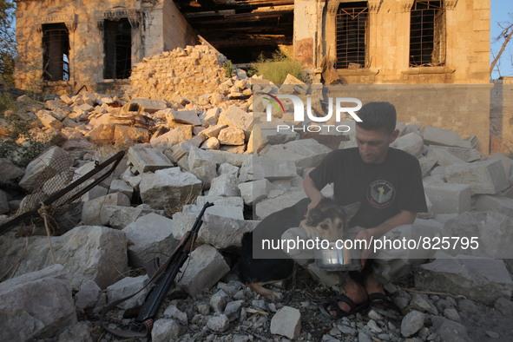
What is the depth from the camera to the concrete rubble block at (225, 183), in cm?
372.7
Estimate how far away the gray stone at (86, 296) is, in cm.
227.7
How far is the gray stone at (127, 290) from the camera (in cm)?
231.4
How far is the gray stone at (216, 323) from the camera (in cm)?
206.2
